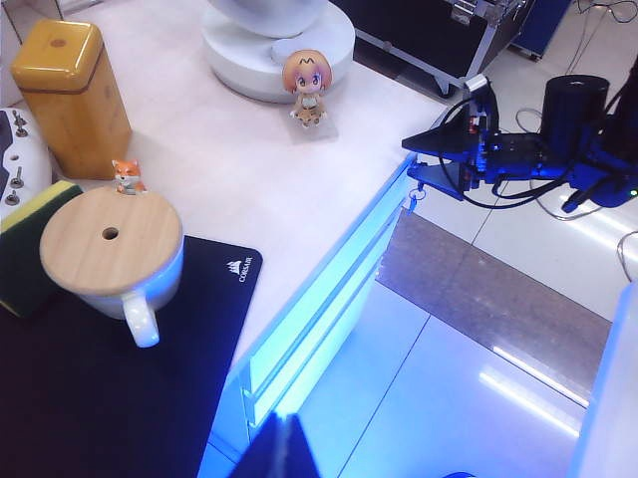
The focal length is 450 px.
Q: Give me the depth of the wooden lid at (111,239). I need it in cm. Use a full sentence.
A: The camera is separated from the wooden lid at (111,239) by 36.4 cm.
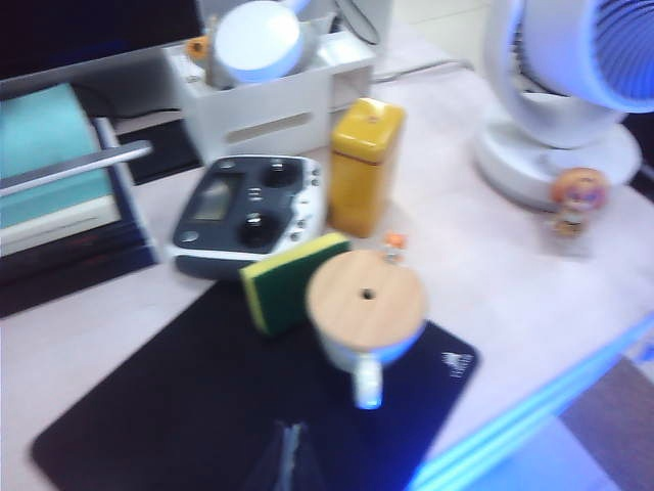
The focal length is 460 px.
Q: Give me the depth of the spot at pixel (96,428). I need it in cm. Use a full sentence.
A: The camera is separated from the spot at pixel (96,428) by 39.9 cm.
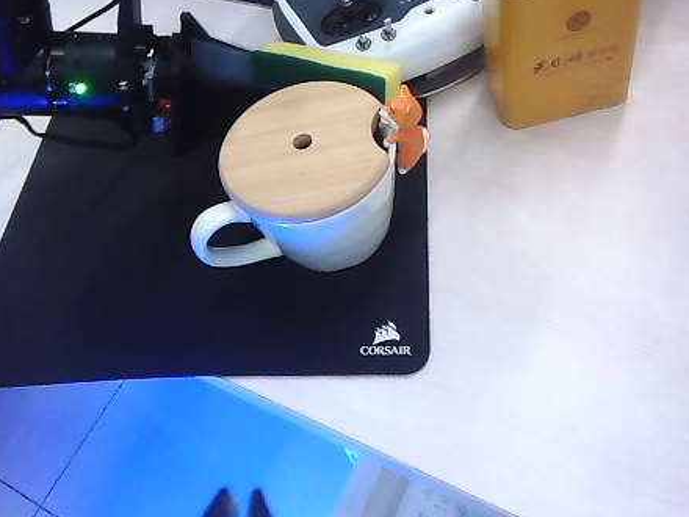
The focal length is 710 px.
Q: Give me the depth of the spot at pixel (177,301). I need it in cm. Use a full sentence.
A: The camera is separated from the spot at pixel (177,301) by 46.6 cm.
